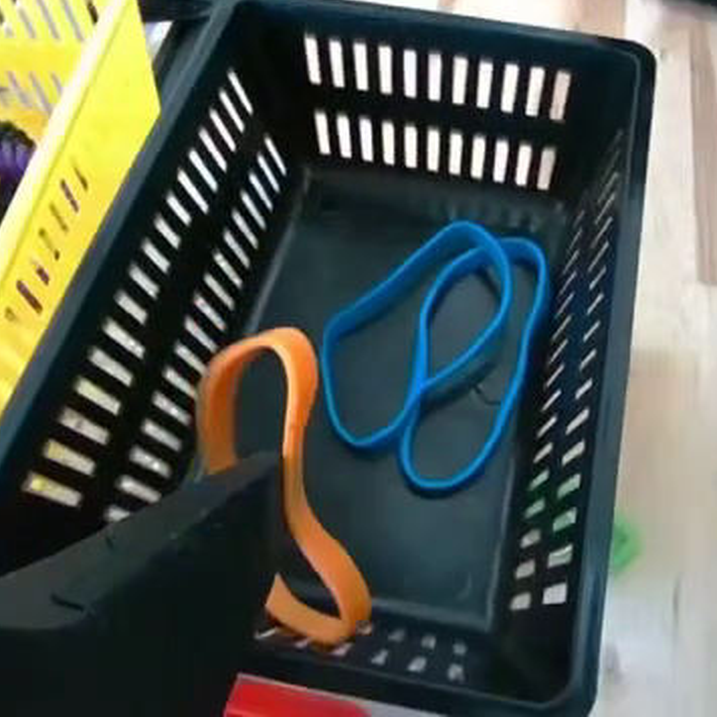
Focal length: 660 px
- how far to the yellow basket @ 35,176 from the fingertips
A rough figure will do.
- Approx. 12 cm.
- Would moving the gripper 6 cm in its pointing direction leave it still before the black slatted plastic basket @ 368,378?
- Yes.
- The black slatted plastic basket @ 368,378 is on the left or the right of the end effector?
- Left.
